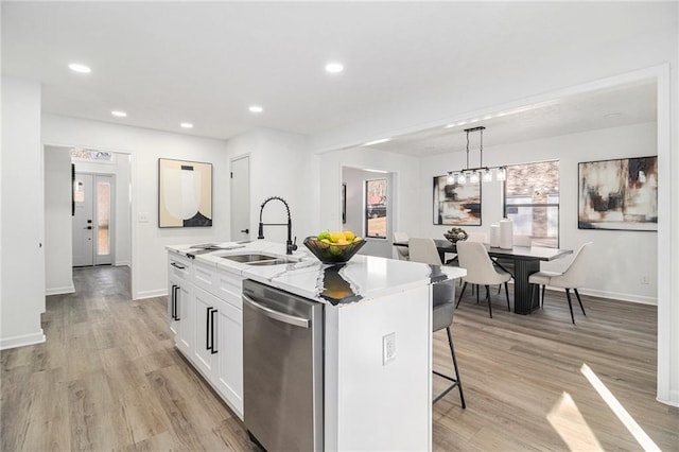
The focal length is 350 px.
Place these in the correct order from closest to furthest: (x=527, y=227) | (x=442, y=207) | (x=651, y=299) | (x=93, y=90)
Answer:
(x=93, y=90), (x=651, y=299), (x=527, y=227), (x=442, y=207)

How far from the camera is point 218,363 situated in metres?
2.21

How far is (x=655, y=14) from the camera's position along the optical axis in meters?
2.22

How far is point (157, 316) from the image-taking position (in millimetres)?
4141

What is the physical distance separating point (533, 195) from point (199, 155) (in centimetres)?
554

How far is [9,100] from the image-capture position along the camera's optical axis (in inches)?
126

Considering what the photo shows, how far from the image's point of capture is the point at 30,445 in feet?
6.01

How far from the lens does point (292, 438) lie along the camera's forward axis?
4.89 ft

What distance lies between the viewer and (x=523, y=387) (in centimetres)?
244

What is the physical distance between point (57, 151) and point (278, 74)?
14.2 feet

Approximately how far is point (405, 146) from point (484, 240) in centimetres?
214

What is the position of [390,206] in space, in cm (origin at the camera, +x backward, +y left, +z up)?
(-732, -108, 41)

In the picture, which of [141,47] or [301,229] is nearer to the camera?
[141,47]

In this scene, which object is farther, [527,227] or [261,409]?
[527,227]

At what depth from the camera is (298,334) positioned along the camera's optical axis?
142 cm

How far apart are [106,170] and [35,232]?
204 inches

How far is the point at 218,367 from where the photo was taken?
2.22 metres

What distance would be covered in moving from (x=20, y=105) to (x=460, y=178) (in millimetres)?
5102

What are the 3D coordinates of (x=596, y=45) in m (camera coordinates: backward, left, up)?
(-2.58, -1.90, 1.33)

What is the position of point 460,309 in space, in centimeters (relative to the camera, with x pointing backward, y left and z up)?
(-444, -154, -106)

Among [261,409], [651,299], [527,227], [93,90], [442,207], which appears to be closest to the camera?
[261,409]

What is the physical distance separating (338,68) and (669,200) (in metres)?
2.57

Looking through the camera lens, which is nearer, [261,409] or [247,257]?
[261,409]
